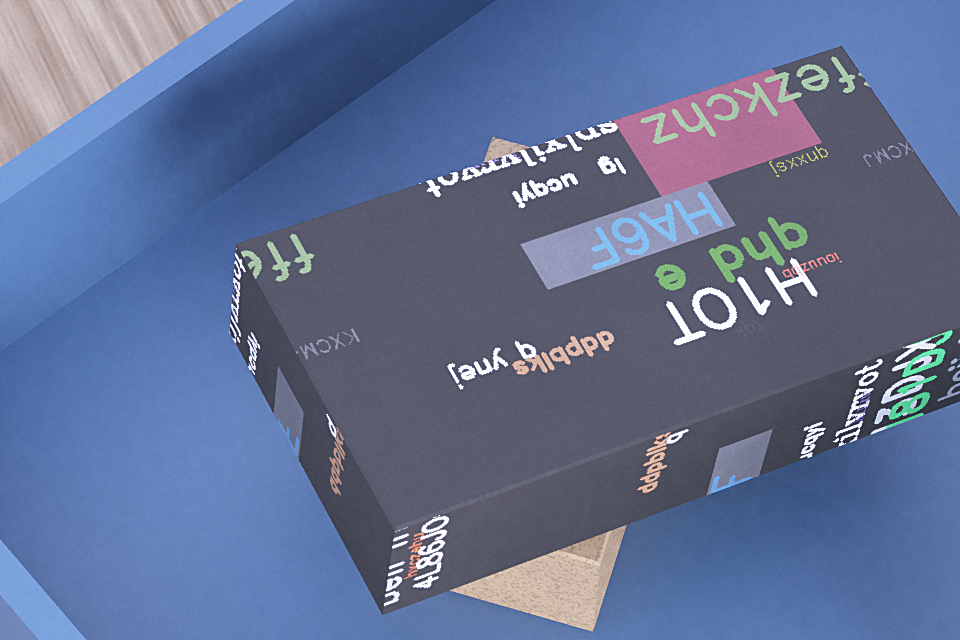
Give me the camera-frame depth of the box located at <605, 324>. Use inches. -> about 35.1in
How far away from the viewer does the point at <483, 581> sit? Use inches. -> about 37.4in
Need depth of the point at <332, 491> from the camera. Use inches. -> about 34.9in
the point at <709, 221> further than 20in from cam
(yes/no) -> yes
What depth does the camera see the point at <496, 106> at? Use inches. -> about 40.7in
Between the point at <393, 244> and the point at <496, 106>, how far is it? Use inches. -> about 5.7in
